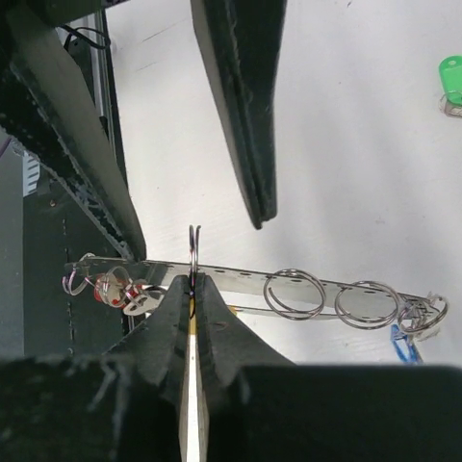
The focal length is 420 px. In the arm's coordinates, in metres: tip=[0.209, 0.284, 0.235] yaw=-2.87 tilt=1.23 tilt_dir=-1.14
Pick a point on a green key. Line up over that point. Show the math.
Green key: at (458, 79)
Spot straight below the gripper: (304, 333)
Offset right in the picture ≈ 0.142 m
Offset up in the picture ≈ 0.197 m
Picture right, in the arm's axes = (cos(yaw), sin(yaw)) = (cos(-2.87), sin(-2.87)) = (-0.963, -0.268)
Picture up, in the arm's axes = (-sin(yaw), cos(yaw)) = (0.268, -0.963)
Move = offset right × picture right + offset up × picture up = 0.142 × (-0.963, -0.268) + 0.197 × (0.268, -0.963) = (-0.084, -0.228) m
Goal = tip + move = (0.209, 0.284) + (-0.084, -0.228) = (0.125, 0.056) m
Distance to move = √((-0.084)² + (-0.228)²) = 0.243 m
Lined up before the move (within 0.02 m)? 0.243 ≥ 0.02, so no
